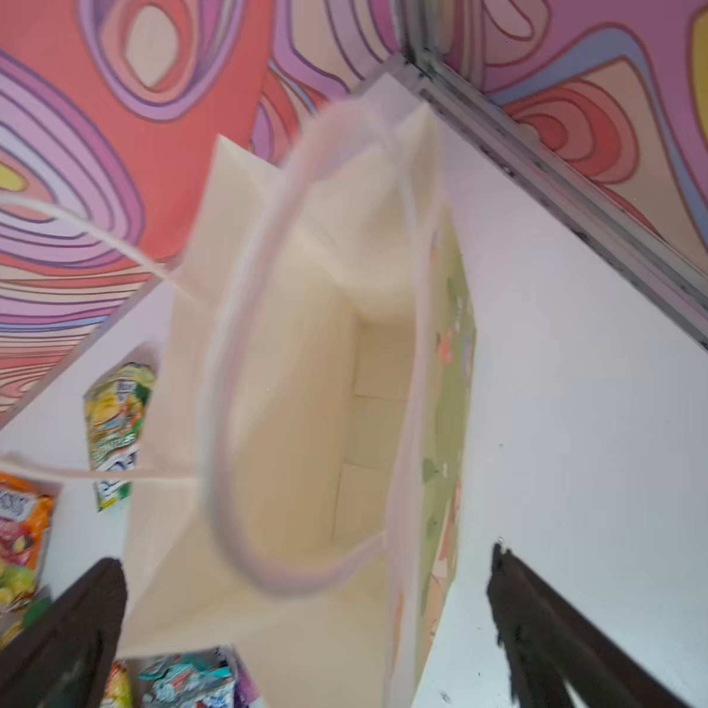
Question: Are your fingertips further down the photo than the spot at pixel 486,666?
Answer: No

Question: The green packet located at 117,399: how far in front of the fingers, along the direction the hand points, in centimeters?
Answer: 33.6cm

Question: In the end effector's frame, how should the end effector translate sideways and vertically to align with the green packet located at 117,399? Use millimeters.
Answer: Left: 213mm; down: 171mm

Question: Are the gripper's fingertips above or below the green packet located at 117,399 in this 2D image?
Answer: Below

